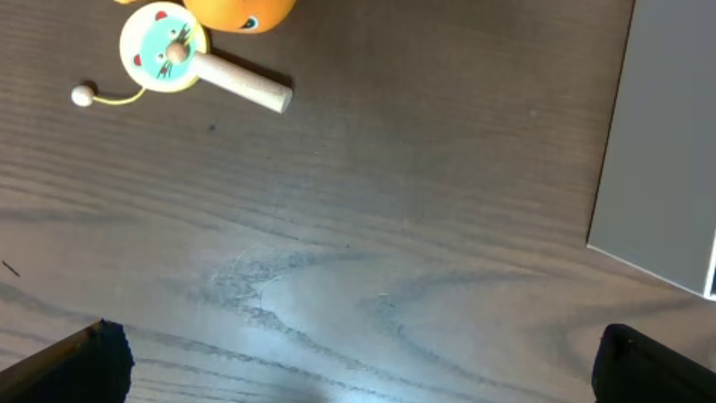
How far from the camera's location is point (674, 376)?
0.238ft

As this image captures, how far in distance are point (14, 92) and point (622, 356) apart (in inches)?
12.92

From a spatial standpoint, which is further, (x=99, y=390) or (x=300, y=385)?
(x=300, y=385)

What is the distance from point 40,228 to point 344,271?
18.4 cm

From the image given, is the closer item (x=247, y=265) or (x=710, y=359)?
(x=247, y=265)

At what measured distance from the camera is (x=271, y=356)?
310 millimetres

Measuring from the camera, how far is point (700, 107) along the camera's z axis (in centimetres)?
21.6

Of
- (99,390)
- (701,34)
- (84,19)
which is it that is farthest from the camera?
(84,19)

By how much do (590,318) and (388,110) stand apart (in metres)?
0.18

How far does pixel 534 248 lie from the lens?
0.31 m

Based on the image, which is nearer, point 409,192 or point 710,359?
point 409,192

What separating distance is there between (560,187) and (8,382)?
0.29 meters

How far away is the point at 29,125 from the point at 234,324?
0.556 ft

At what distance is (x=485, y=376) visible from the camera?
318mm

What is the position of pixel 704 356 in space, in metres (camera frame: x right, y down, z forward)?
(0.224, 0.100, 0.323)

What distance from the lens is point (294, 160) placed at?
0.29 m

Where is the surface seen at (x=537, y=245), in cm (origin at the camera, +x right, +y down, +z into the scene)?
(11.1, 2.7, 30.8)

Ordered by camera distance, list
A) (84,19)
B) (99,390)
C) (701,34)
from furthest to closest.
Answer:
(84,19) → (701,34) → (99,390)

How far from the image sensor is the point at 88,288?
30.0 centimetres

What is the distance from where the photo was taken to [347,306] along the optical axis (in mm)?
308

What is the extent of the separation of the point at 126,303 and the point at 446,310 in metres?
0.20

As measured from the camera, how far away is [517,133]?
0.30m

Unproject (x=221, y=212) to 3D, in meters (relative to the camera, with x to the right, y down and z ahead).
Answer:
(-0.082, 0.006, 0.297)
